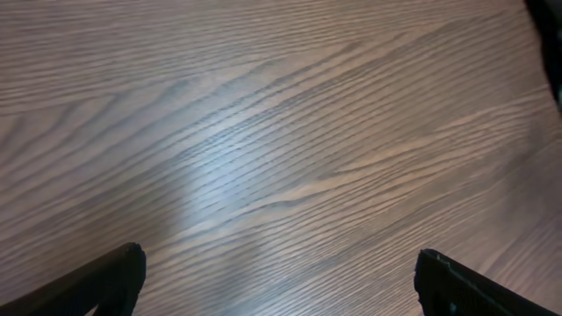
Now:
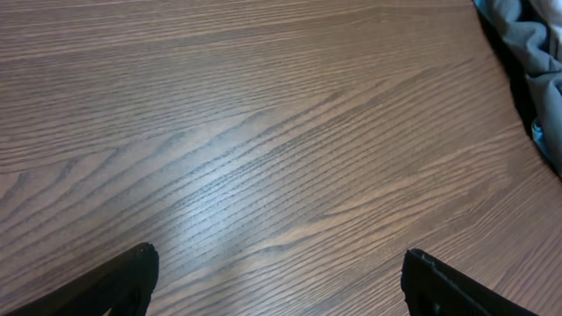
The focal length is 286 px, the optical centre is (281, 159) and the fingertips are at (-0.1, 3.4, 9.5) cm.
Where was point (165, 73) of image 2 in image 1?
[167, 14]
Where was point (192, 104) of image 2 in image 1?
[197, 49]
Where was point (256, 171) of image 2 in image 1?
[264, 124]
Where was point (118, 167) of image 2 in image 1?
[119, 114]
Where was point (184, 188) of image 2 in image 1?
[189, 138]
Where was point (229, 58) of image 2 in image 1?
[238, 1]
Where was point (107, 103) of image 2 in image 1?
[105, 45]
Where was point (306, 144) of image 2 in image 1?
[317, 98]
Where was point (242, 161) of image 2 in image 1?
[250, 113]
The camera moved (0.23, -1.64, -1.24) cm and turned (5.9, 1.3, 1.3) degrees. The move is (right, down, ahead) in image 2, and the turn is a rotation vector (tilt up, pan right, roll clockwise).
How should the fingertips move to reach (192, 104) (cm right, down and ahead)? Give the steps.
In image 1: (197, 49)
Lens distortion: small
Corrected for the turn = (197, 49) rotated by (-5.9, -1.3, -1.3) degrees = (191, 83)
Parallax in y = 83 − 104 = -21 px
Pixels from centre = 83 − 159 = -76 px
Depth = (focal length × move down − pixels from centre × move ahead) ÷ parallax = (286 × (-1.64) − (-76) × (-1.24)) ÷ (-21) = (-469.04 − 94.24) ÷ (-21) = -563.28 ÷ (-21) = 26.8 cm
Right of the camera = (x − centre x) × depth ÷ focal length = (192 − 281) × 26.8 ÷ 286 = -8.3 cm
Down from the camera = (y − centre y) × depth ÷ focal length = (104 − 159) × 26.8 ÷ 286 = -5.2 cm
From the fingertips = (right, down, depth) − fingertips = (-8.3, -5.2, 26.8) − (-0.1, 3.4, 9.5) = (-8.2, -8.6, 17.3) cm
Would the fingertips close on that exact spot? no
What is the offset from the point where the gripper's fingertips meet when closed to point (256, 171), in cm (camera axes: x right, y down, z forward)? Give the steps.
In image 1: (264, 124)
Lens distortion: small
Corrected for the turn = (264, 124) rotated by (-5.9, -1.3, -1.3) degrees = (257, 154)
Parallax in y = 154 − 171 = -17 px
Pixels from centre = 154 − 159 = -5 px
Depth = (focal length × move down − pixels from centre × move ahead) ÷ parallax = (286 × (-1.64) − (-5) × (-1.24)) ÷ (-17) = (-469.04 − 6.2) ÷ (-17) = -475.24 ÷ (-17) = 28.0 cm
Right of the camera = (x − centre x) × depth ÷ focal length = (256 − 281) × 28.0 ÷ 286 = -2.4 cm
Down from the camera = (y − centre y) × depth ÷ focal length = (171 − 159) × 28.0 ÷ 286 = 1.2 cm
From the fingertips = (right, down, depth) − fingertips = (-2.4, 1.2, 28.0) − (-0.1, 3.4, 9.5) = (-2.3, -2.2, 18.5) cm
Would the fingertips close on that exact spot? no
